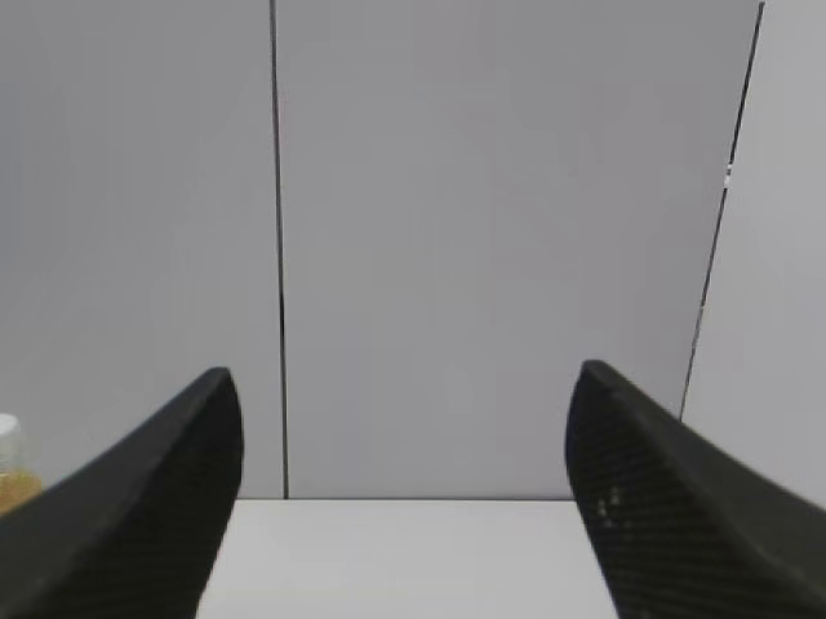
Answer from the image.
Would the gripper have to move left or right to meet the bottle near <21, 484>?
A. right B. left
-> B
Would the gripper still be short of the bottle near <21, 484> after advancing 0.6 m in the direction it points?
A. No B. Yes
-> A
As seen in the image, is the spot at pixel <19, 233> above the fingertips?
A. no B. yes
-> B
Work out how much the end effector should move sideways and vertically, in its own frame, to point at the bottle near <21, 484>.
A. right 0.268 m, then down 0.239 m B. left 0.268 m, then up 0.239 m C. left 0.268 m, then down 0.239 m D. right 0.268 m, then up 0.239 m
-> C
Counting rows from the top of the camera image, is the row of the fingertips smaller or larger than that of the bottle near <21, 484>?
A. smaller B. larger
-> A
